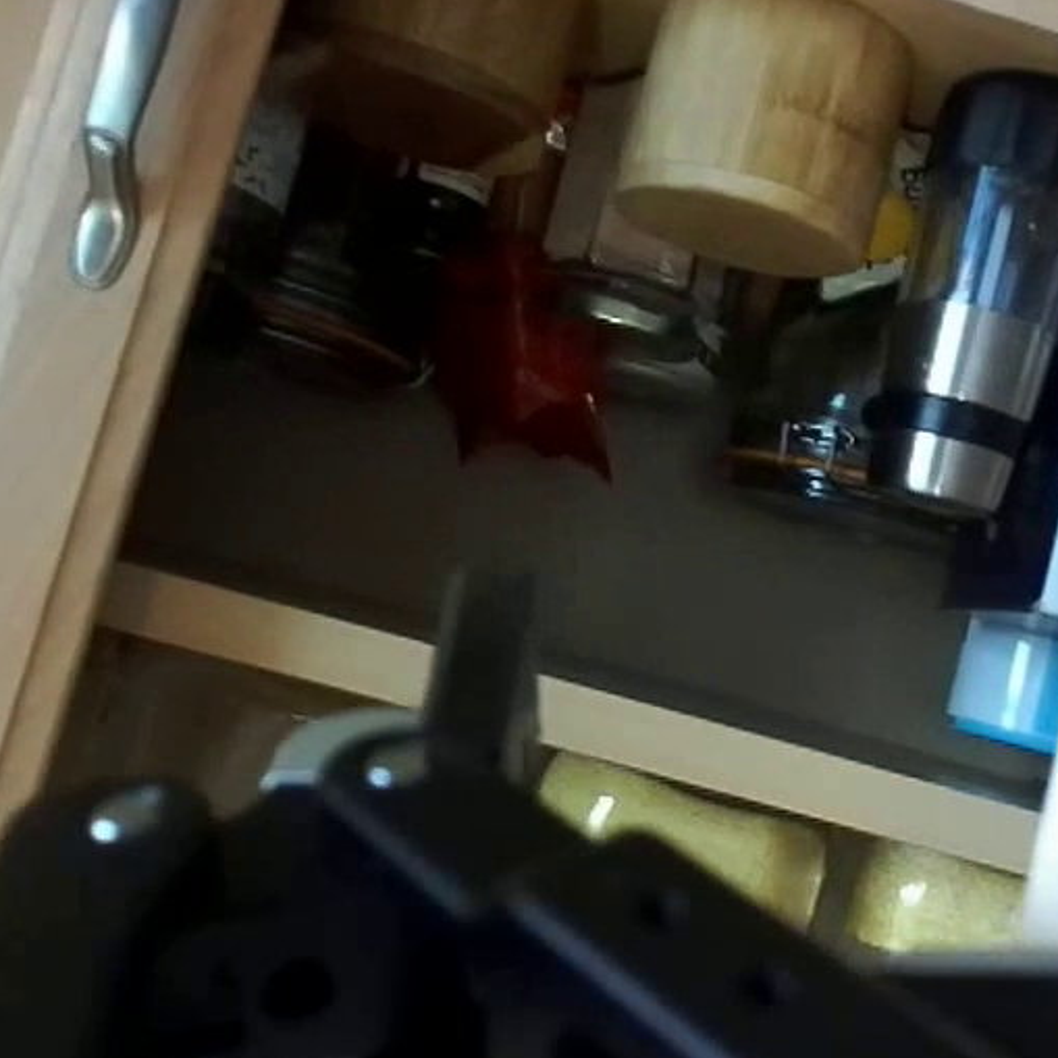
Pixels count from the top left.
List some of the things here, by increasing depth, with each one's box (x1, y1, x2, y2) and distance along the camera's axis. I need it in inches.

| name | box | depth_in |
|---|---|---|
| glass jar | [848, 840, 1025, 954] | 20.7 |
| glass jar | [185, 96, 306, 355] | 22.1 |
| glass jar | [545, 81, 715, 399] | 23.0 |
| glass jar | [725, 287, 954, 545] | 24.0 |
| glass jar | [224, 129, 488, 393] | 24.4 |
| red plastic packet | [430, 235, 611, 482] | 24.6 |

